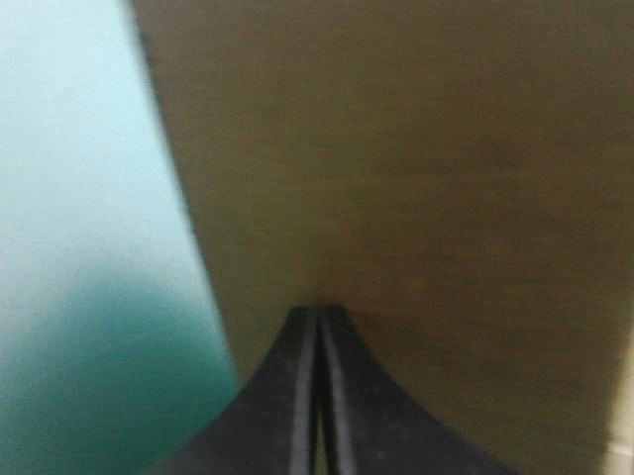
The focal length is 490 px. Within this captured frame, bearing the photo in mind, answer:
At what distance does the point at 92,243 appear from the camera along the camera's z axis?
1.271 ft

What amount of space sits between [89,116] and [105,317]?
18.7 cm

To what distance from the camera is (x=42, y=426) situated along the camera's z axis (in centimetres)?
31.1

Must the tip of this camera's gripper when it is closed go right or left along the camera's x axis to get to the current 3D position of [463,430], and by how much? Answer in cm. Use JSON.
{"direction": "right", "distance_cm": 3.3}

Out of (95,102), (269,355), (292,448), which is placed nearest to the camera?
(292,448)

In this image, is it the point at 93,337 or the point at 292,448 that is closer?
the point at 292,448

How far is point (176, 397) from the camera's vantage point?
14.62 inches

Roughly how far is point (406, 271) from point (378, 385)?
3.1 centimetres

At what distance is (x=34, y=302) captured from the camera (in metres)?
0.343

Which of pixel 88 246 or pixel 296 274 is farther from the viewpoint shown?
pixel 88 246

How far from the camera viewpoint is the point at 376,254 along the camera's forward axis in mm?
109

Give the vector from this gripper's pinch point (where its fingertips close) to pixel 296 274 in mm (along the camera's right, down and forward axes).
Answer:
(-6, -16, 4)

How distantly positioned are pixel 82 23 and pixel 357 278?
488 mm

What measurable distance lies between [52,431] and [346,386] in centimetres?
30.8

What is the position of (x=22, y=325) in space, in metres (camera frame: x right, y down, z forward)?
(-0.195, 0.075, 0.332)

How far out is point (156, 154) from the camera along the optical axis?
18.44 inches

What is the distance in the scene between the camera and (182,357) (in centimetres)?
38.9

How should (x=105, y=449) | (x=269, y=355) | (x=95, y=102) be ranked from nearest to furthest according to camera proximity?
(x=269, y=355), (x=105, y=449), (x=95, y=102)

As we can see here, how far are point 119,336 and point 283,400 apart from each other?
327 millimetres

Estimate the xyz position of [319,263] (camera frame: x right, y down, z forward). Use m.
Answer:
(0.002, 0.012, 0.119)

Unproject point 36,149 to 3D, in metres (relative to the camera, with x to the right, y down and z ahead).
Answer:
(-0.222, -0.051, 0.396)

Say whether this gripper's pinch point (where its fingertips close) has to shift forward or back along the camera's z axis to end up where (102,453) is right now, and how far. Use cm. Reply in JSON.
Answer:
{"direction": "forward", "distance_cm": 20.4}

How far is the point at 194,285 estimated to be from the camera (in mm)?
427

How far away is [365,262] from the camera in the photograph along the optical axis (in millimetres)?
111

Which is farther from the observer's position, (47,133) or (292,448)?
(47,133)

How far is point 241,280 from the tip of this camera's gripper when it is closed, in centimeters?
3.0

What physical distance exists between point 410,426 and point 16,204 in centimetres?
38.0
